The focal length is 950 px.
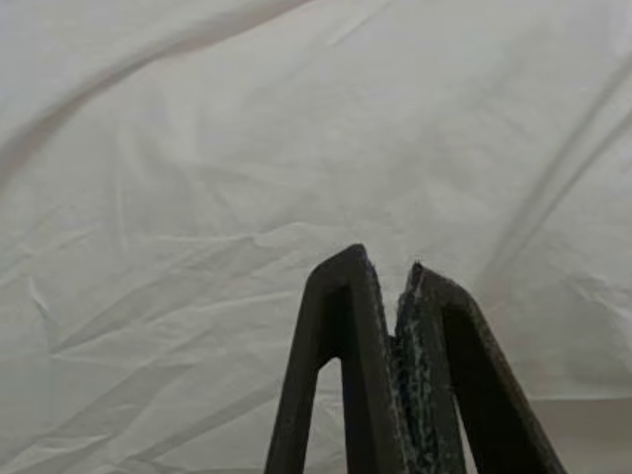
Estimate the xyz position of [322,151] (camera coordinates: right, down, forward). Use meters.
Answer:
(0.003, -0.039, 0.460)

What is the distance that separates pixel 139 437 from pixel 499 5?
28.0cm

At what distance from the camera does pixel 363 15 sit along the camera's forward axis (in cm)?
48.9

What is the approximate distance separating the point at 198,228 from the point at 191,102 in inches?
2.43

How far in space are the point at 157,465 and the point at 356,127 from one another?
20.1 centimetres

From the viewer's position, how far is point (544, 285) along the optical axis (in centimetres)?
48.4

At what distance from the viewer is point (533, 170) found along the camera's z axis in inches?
18.08

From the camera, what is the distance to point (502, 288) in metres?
0.481

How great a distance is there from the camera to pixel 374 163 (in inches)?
18.05

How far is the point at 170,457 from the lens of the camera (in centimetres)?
48.8

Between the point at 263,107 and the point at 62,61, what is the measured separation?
0.106 metres

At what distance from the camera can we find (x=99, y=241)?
47.0cm

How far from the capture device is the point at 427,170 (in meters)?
0.458

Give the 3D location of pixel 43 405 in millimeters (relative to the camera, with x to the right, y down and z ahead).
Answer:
(-141, 87, 486)

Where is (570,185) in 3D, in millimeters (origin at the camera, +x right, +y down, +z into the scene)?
(124, -24, 472)

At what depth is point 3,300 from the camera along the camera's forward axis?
1.581 feet
